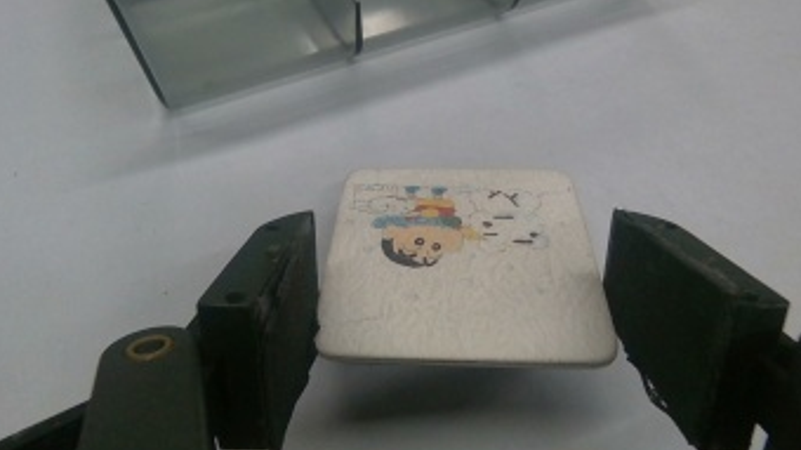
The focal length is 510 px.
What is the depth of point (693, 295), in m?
0.07
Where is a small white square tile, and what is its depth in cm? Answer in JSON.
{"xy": [465, 267], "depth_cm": 9.6}
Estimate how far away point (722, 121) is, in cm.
16.1
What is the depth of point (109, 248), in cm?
13.0
